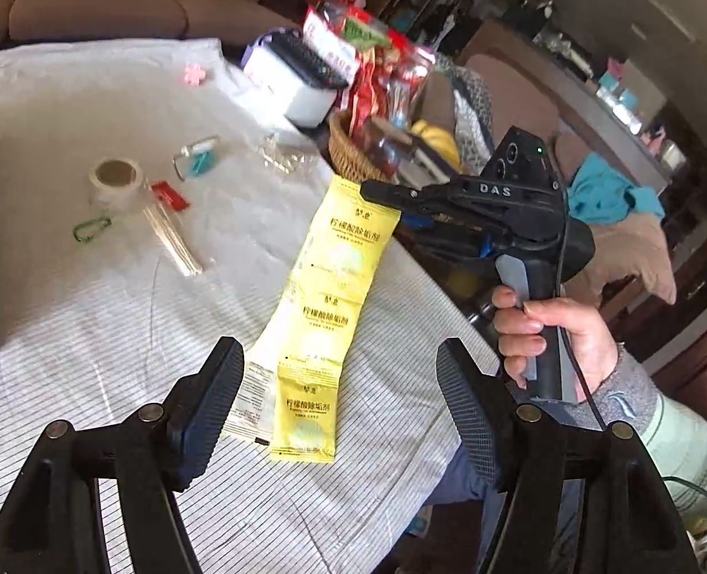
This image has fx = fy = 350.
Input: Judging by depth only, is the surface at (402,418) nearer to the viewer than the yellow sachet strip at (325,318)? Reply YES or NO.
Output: NO
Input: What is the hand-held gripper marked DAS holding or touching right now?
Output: It is gripping the top end of a strip of yellow sachets.
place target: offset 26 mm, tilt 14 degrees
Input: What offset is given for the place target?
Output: 26 mm
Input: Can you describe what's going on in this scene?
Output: A person is using a black hand-held gripper to hold a strip of yellow packets over a surface covered with a pale striped cloth. Small items such as a roll of tape, a bundle of thin sticks and a green clip lie on the cloth. Behind it are a basket, colourful packages and brown cushioned seating.
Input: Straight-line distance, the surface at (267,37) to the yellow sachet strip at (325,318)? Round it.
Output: 0.58 m
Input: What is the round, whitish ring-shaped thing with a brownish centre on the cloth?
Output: It looks like a roll of clear or white tape.
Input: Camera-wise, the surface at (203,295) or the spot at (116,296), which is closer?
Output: the spot at (116,296)
